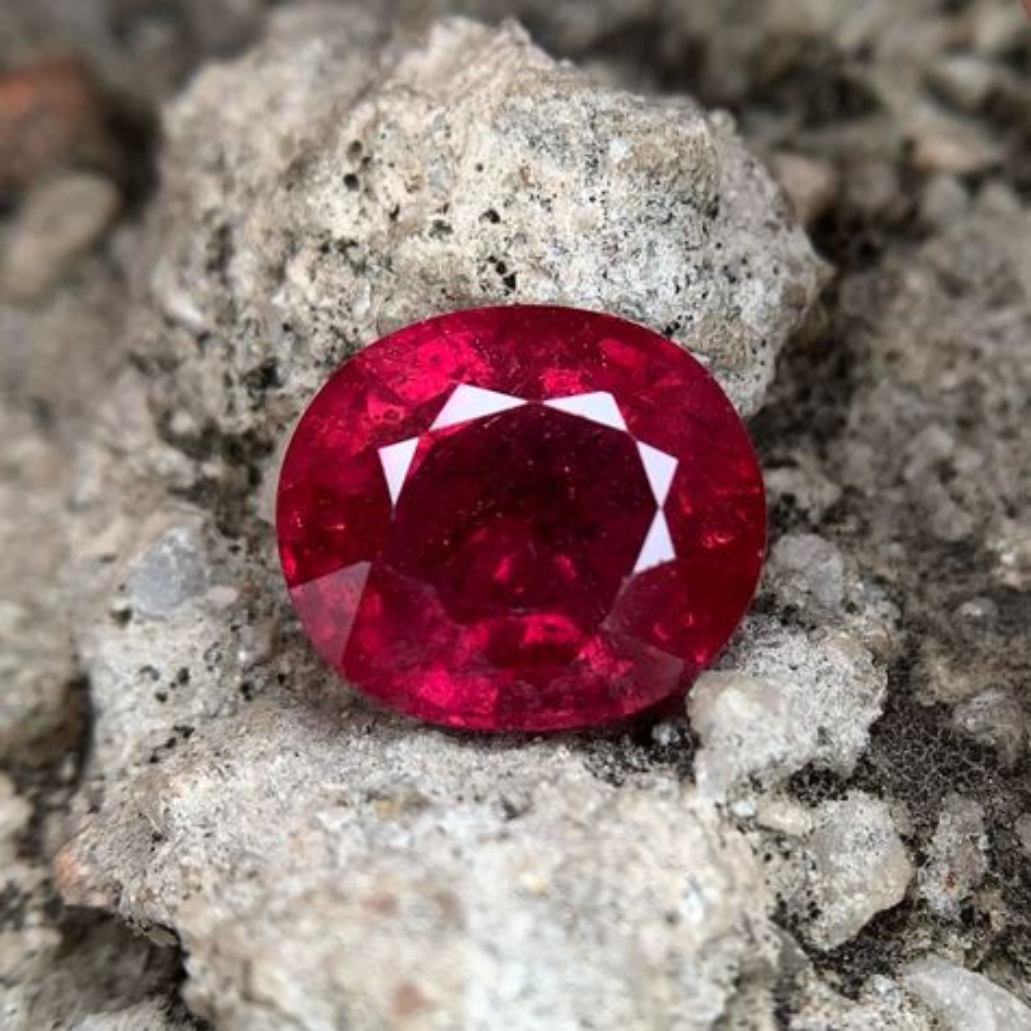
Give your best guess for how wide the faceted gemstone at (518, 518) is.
0.4 inches
